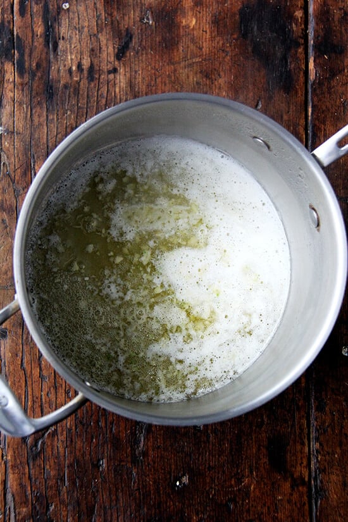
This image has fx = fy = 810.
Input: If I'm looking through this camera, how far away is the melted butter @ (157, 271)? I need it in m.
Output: Approximately 0.599 m.
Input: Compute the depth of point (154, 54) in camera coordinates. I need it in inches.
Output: Around 24.2 in.
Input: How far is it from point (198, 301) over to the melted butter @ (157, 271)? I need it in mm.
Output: Somewhere around 38 mm.
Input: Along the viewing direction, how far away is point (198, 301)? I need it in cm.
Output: About 59.8 cm from the camera.
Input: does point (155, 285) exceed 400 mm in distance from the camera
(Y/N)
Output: Y
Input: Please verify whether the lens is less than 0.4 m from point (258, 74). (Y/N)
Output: N
